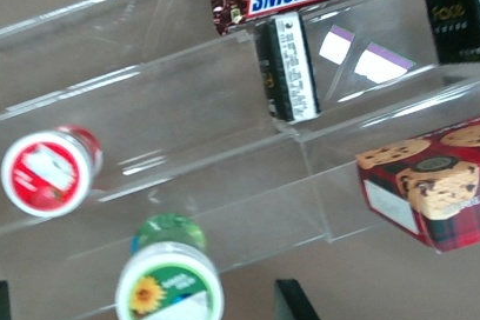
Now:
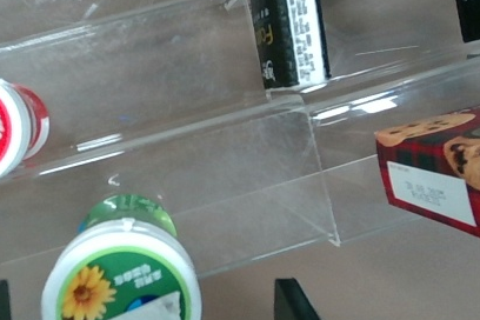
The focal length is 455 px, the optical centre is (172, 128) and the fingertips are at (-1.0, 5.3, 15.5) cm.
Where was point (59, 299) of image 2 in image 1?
[128, 298]
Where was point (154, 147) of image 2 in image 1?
[184, 176]
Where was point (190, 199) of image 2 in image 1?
[214, 212]
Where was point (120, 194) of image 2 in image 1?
[161, 213]
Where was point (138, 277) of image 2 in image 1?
[178, 283]
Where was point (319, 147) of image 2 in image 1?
[314, 167]
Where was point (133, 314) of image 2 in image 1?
[176, 306]
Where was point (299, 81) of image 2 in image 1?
[294, 117]
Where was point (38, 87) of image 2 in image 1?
[90, 126]
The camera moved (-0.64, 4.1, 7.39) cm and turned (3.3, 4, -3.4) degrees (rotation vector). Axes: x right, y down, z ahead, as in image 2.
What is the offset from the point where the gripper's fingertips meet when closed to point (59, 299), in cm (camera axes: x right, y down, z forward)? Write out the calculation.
In image 1: (128, 298)
Lens distortion: small
Without the rotation = (128, 298) rotated by (-3.3, -4, 3.4) degrees = (83, 326)
Disparity in y = 326 − 299 = 27 px
Pixels from centre = 326 − 128 = 198 px
Depth = (focal length × move down − pixels from centre × move ahead) ÷ disparity = (455 × 4.1 − 198 × 7.39) ÷ 27 = (1865.5 − 1463.22) ÷ 27 = 402.28 ÷ 27 = 14.9 cm
Right of the camera = (x − centre x) × depth ÷ focal length = (59 − 172) × 14.9 ÷ 455 = -3.7 cm
Down from the camera = (y − centre y) × depth ÷ focal length = (299 − 128) × 14.9 ÷ 455 = 5.6 cm
Offset = (right, down, depth) − fingertips = (-3.7, 5.6, 14.9) − (-1.0, 5.3, 15.5) = (-2.7, 0.3, -0.6) cm
Between the fingers? maybe
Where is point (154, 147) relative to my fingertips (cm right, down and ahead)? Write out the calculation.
In image 1: (184, 176)
Lens distortion: small
Without the rotation = (184, 176) rotated by (-3.3, -4, 3.4) degrees = (149, 202)
Disparity in y = 202 − 147 = 55 px
Pixels from centre = 202 − 128 = 74 px
Depth = (focal length × move down − pixels from centre × move ahead) ÷ disparity = (455 × 4.1 − 74 × 7.39) ÷ 55 = (1865.5 − 546.86) ÷ 55 = 1318.64 ÷ 55 = 24.0 cm
Right of the camera = (x − centre x) × depth ÷ focal length = (154 − 172) × 24.0 ÷ 455 = -0.9 cm
Down from the camera = (y − centre y) × depth ÷ focal length = (147 − 128) × 24.0 ÷ 455 = 1.0 cm
Offset = (right, down, depth) − fingertips = (-0.9, 1.0, 24.0) − (-1.0, 5.3, 15.5) = (0.1, -4.3, 8.5) cm
Between the fingers? no
